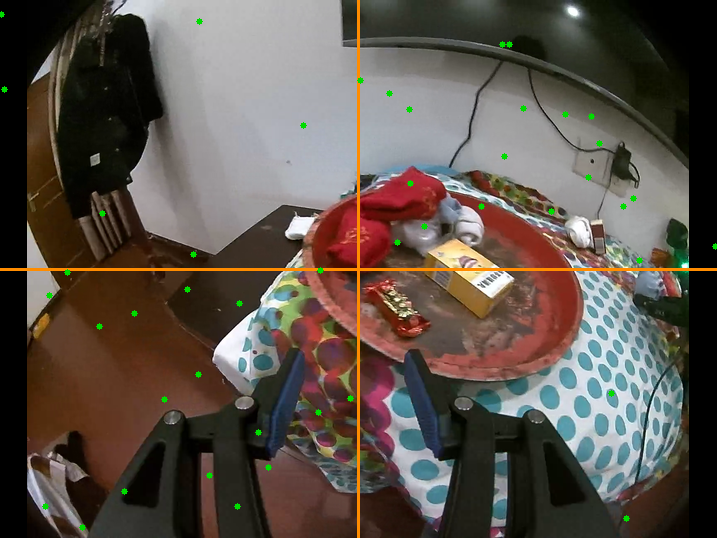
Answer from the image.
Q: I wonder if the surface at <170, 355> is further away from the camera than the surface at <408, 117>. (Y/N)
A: Y
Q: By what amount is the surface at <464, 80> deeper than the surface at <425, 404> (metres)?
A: 0.273 metres
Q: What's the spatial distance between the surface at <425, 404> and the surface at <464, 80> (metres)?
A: 0.568 metres
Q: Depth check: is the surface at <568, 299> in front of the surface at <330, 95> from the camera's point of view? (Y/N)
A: Y
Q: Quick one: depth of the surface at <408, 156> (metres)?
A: 0.519 metres
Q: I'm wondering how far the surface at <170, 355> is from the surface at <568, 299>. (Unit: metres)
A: 1.227 metres
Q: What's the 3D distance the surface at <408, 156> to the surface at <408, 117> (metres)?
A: 0.094 metres
